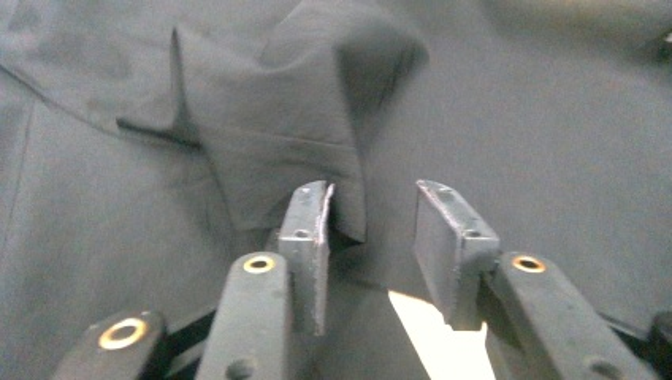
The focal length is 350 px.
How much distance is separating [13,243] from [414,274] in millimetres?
146

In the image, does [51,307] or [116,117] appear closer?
[51,307]

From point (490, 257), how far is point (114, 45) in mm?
204

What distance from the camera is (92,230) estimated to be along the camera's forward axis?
132 millimetres

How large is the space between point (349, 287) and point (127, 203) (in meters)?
0.10

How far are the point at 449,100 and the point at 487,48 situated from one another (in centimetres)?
5.7

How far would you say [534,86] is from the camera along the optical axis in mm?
191

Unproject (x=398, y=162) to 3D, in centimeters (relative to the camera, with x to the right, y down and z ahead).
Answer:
(2.7, -1.2, 15.0)

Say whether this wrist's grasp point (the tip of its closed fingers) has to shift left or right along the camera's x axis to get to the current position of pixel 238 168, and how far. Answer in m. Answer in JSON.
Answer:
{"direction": "left", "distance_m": 0.045}

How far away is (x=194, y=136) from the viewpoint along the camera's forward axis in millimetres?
151

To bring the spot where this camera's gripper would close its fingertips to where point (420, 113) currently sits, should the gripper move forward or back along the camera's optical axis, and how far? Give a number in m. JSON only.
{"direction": "forward", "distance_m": 0.054}

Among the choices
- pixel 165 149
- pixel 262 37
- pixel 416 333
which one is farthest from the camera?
pixel 262 37

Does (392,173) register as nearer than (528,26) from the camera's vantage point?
Yes

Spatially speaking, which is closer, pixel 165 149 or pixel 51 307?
pixel 51 307

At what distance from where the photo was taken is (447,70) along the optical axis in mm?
184

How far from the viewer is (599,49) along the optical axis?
20.2 centimetres

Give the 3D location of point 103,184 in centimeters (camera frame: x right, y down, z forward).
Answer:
(-9.6, -0.2, 14.1)

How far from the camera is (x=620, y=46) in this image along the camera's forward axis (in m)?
0.20

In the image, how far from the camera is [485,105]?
0.576 ft

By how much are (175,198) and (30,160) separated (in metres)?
0.06

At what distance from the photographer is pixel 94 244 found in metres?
0.13

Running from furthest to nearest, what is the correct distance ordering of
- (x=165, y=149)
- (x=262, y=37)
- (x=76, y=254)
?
(x=262, y=37) > (x=165, y=149) > (x=76, y=254)

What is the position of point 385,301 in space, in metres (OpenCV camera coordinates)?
(0.016, 0.035, 0.108)

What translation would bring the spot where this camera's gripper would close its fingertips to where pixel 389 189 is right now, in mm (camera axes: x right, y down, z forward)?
(12, -8, 25)

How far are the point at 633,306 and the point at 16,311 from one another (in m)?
0.21

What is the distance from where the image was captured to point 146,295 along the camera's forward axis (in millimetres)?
104

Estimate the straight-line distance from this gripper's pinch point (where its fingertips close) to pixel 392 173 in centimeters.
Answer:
3.8
